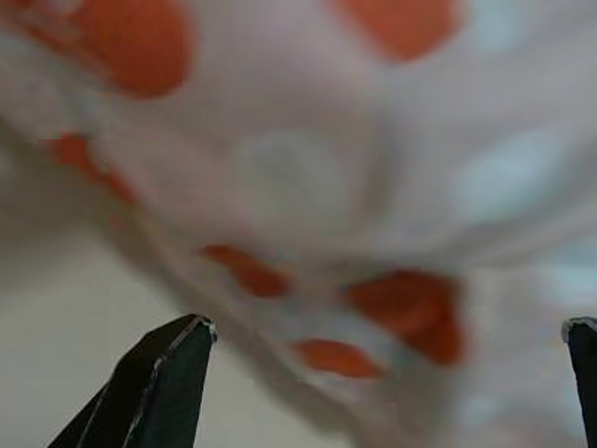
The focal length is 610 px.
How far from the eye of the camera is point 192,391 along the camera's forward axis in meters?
0.098

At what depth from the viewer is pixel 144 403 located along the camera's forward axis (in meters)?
0.080

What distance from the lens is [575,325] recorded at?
0.085m

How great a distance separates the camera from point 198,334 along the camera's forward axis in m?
0.085

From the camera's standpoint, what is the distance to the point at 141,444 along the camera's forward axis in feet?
0.253

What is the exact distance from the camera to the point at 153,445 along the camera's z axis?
0.081m

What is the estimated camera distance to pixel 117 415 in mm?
76

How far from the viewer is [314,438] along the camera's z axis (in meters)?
0.224

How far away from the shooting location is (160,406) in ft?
0.276
